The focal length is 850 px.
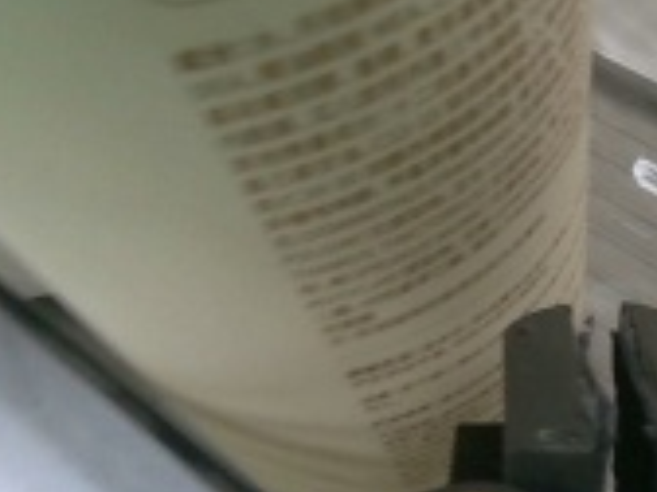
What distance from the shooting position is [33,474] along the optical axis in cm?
20.4

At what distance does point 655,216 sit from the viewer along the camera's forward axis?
19.8cm

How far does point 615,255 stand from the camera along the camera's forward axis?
195mm

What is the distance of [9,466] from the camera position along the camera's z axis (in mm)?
206

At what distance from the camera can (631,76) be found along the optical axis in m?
0.224

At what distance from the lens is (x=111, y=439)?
8.01 inches

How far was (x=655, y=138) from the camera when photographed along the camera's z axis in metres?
0.211

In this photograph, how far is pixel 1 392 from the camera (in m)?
0.218

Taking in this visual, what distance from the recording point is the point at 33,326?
22.8 cm
